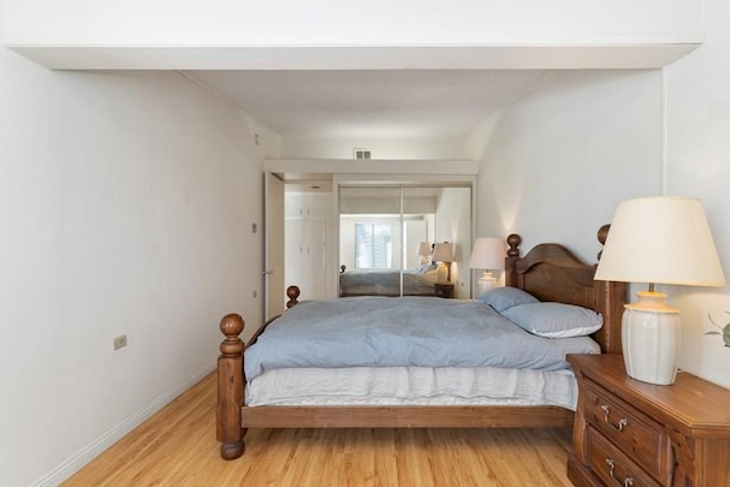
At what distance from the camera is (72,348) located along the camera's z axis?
1.93 m

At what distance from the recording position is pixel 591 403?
1.74 m

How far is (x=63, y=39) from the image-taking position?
1.60 metres

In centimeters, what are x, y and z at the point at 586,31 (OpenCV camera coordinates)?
(99, -95, 162)

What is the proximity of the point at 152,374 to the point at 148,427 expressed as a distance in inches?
13.9

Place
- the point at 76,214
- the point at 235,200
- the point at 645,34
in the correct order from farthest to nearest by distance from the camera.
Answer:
1. the point at 235,200
2. the point at 76,214
3. the point at 645,34

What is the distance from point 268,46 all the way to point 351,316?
171 centimetres

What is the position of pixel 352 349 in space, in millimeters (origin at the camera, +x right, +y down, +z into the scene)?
(-69, 600, 2015)

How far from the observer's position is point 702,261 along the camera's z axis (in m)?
1.41

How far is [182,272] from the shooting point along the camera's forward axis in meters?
2.93

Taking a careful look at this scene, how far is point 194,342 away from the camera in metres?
3.09

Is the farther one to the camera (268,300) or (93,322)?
(268,300)

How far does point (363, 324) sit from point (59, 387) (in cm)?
167

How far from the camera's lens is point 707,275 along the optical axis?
55.3 inches

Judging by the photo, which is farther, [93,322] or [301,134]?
[301,134]

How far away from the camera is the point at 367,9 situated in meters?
1.63

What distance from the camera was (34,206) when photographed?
172cm

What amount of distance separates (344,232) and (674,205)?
11.5ft

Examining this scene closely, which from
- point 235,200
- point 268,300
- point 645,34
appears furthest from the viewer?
point 268,300

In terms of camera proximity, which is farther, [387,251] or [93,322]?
[387,251]

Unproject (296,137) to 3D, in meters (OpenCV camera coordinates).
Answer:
(-0.95, -1.47, 4.99)

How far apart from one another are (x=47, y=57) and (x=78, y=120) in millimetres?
362

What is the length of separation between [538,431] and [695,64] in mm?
2217
